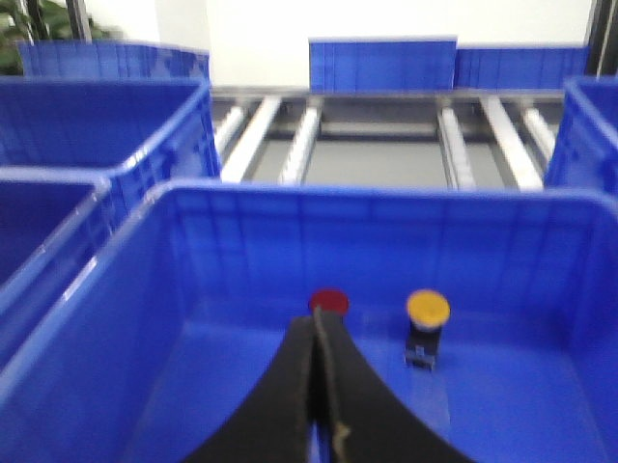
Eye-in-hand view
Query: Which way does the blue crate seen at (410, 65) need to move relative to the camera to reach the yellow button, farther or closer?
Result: closer
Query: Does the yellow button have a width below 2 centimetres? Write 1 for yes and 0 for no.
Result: 0
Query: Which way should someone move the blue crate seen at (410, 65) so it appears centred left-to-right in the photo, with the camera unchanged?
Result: left
